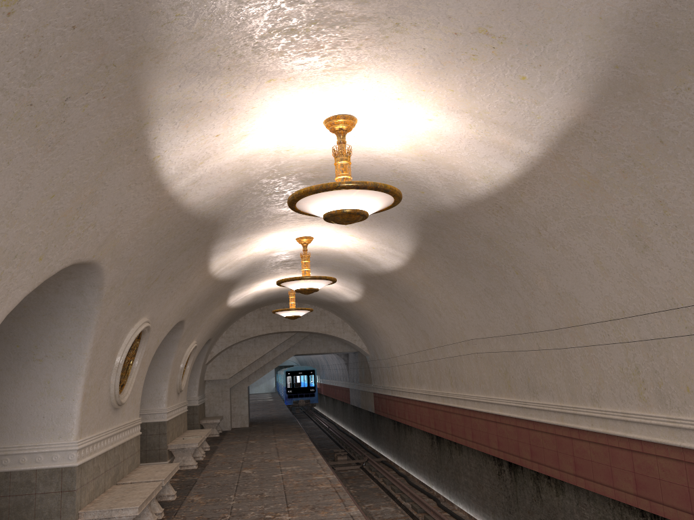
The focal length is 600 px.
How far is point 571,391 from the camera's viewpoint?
23.3 feet

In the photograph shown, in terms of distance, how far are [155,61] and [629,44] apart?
2.81m

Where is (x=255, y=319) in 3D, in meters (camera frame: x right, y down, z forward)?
(-2.93, 1.91, 19.18)

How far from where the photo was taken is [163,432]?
1206cm

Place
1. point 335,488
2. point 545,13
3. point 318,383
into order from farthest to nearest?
point 318,383 → point 335,488 → point 545,13

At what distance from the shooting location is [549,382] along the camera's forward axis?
301 inches

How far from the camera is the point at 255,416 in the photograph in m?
26.0

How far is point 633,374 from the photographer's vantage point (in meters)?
5.88

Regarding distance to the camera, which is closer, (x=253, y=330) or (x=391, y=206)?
(x=391, y=206)

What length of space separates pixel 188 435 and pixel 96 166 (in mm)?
10905

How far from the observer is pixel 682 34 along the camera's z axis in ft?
11.0

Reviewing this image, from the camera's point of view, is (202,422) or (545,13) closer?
(545,13)

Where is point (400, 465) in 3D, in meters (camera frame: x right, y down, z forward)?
(1.50, 5.79, 16.91)

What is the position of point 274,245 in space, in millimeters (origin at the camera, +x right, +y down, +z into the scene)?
(-1244, -249, 10266)

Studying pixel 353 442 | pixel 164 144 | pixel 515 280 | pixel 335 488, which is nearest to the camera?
pixel 164 144

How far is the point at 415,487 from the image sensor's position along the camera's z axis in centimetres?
1388

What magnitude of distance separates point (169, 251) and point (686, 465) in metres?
5.68

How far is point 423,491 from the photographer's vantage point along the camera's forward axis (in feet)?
43.7

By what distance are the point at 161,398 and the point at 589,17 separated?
10.9 m

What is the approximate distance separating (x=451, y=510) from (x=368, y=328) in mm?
6529

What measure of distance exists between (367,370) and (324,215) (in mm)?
16554

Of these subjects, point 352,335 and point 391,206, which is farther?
point 352,335

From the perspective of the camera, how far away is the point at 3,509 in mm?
6098
